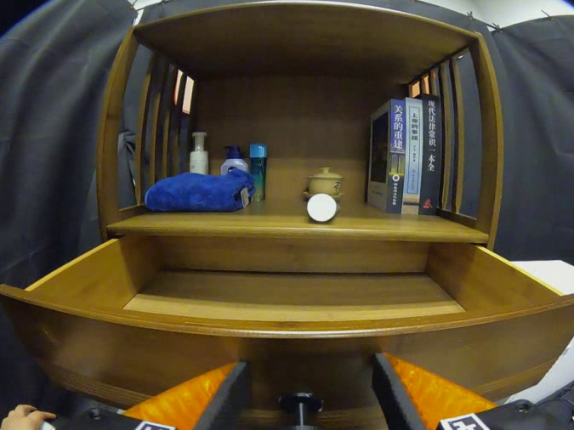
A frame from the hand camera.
- Estimate how far from the lens the small lidded pot at pixel x=324, y=182 is.
- 61.4 cm
- Using depth, how far is the folded blue towel at pixel x=198, y=191 from the spot at pixel x=337, y=274?
- 29.9 cm
- How far does the spot at pixel x=432, y=76 lie from the point of view of this shot?
- 48.7 cm
